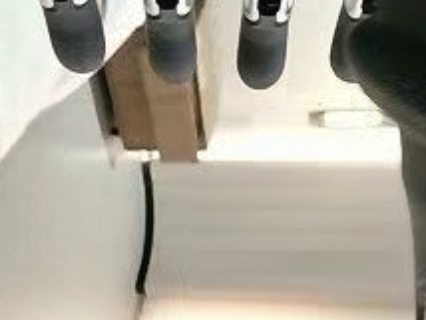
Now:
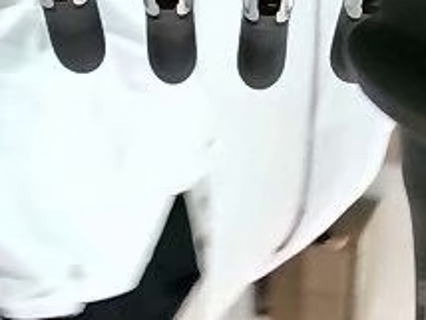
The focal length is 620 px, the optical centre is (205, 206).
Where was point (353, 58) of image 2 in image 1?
on the gripper
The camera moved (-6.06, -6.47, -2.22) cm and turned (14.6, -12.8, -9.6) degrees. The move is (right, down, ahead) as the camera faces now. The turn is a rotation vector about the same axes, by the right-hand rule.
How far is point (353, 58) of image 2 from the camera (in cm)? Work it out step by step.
Same point in image 1: it moves with the camera, so can't triangulate
Estimated depth ~ 7.9 cm
